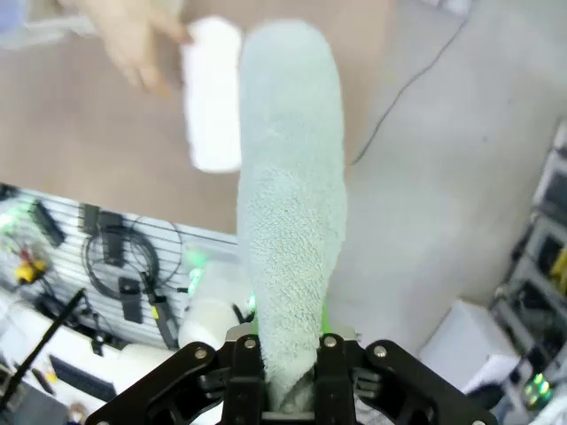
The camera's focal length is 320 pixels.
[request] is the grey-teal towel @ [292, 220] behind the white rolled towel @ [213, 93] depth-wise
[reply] No
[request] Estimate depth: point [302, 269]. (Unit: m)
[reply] 0.117 m.
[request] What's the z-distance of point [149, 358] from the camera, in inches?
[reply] About 17.3 in.
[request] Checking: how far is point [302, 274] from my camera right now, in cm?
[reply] Looks like 11.6 cm.
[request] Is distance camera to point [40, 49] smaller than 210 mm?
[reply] No
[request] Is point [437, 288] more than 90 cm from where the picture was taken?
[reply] Yes
